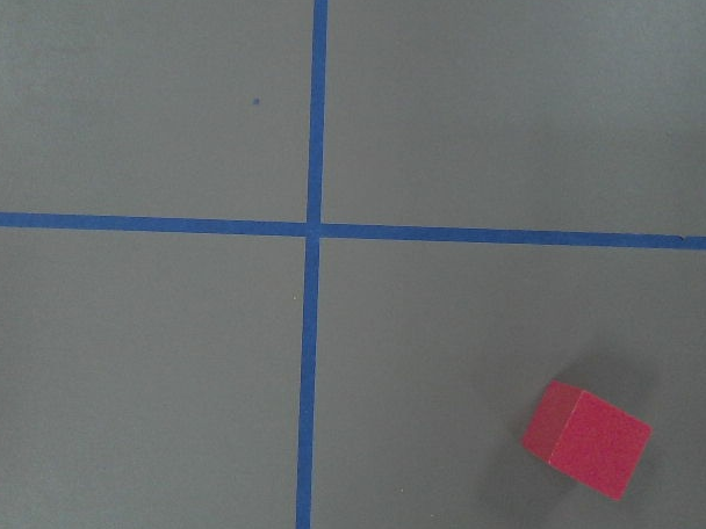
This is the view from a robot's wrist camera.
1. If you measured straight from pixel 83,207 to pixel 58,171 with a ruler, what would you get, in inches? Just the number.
1.2
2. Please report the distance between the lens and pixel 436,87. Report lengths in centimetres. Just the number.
39.8
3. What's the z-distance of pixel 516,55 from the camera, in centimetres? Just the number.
40.2
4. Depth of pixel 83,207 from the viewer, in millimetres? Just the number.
385
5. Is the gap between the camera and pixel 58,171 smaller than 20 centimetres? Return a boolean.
false
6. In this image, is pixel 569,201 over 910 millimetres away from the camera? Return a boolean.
false
